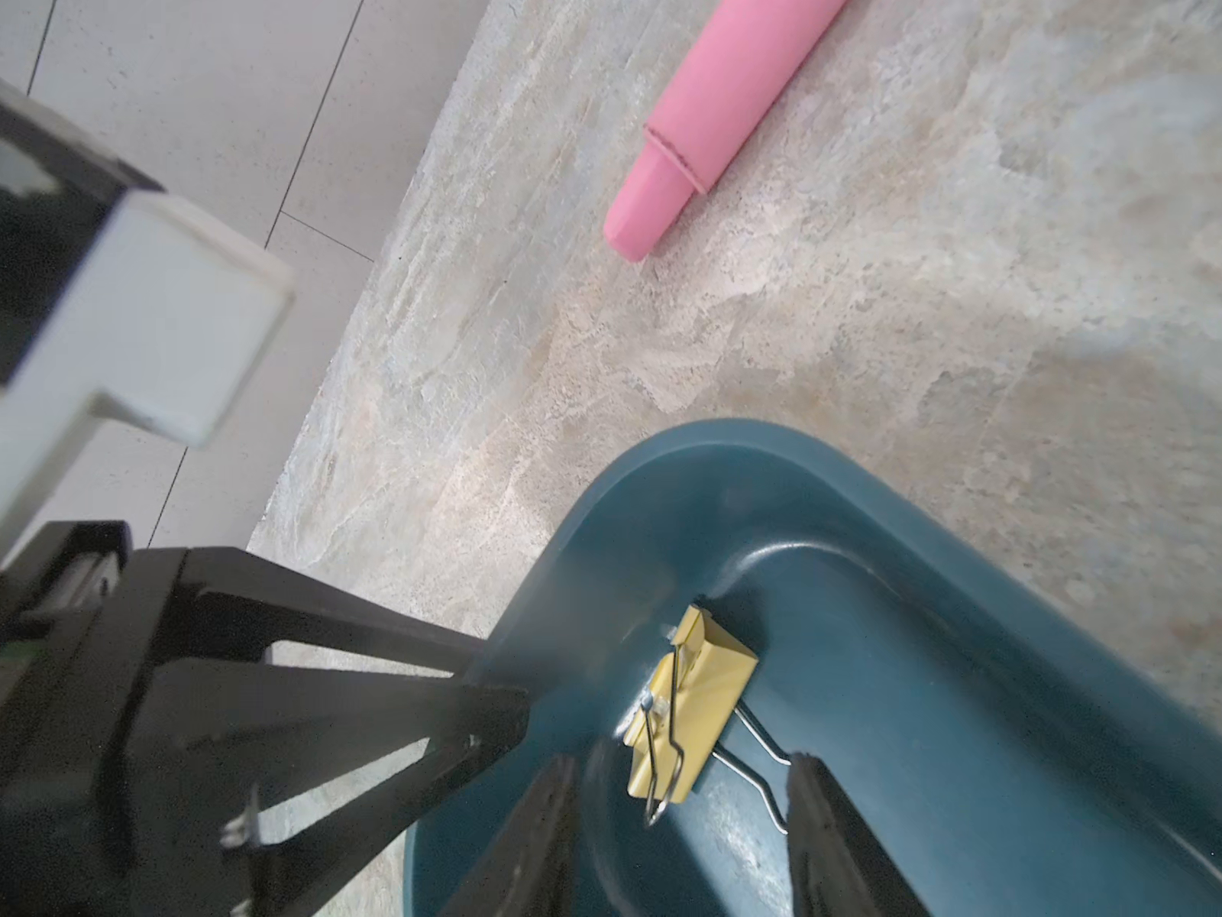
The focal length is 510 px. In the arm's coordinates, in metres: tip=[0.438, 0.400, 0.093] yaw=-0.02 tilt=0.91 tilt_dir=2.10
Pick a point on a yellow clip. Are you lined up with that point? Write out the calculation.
Yellow clip: at (716, 660)
Where the gripper would land if lowered straight down: (810, 732)
Offset right in the image ~ -0.020 m
Offset up in the image ~ 0.018 m
Image right, in the arm's axes = (cos(yaw), sin(yaw)) = (cos(-0.02), sin(-0.02)) = (1.000, -0.020)
Image up, in the arm's axes = (-sin(yaw), cos(yaw)) = (0.020, 1.000)
Move = offset right * image right + offset up * image up = -0.020 * (1.000, -0.020) + 0.018 * (0.020, 1.000) = (-0.020, 0.018) m
New position = tip + move = (0.438, 0.400) + (-0.020, 0.018) = (0.418, 0.418) m
Length of the move = sqrt((-0.020)**2 + 0.018**2) = 0.027 m
Lined up (within 0.02 m)? 0.027 >= 0.02, so no
